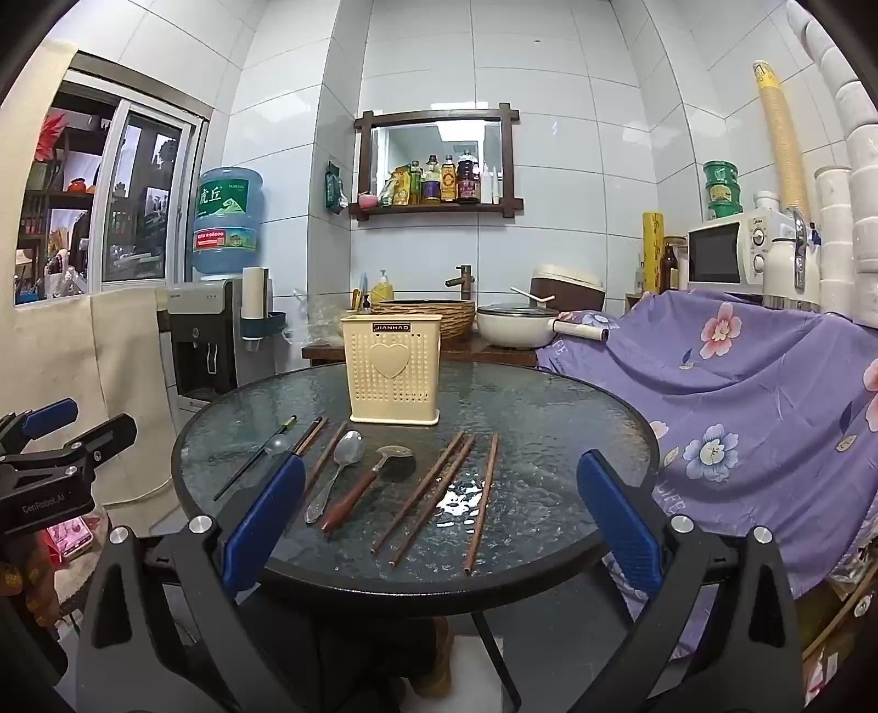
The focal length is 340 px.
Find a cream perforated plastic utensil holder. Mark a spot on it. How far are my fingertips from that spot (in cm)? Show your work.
Where the fingertips would meet: pixel (441, 446), depth ≈ 12.9 cm
Cream perforated plastic utensil holder: pixel (393, 371), depth ≈ 47.8 cm
Forward = object depth − fingertip depth = 47.8 − 12.9 = 34.9 cm
Right of the fingertips ≈ -6.6 cm
Down from the fingertips ≈ -1.1 cm
Distance = √(forward² + right² + down²) = √(34.9² + (-6.6)² + (-1.1)²) = 35.5 cm
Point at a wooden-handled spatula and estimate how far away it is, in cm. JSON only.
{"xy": [368, 483], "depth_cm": 31.4}
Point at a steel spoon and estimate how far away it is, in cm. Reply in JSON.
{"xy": [341, 467], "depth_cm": 36.0}
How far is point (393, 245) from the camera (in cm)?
148.6
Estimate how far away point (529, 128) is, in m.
1.292
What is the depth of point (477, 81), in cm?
126.8
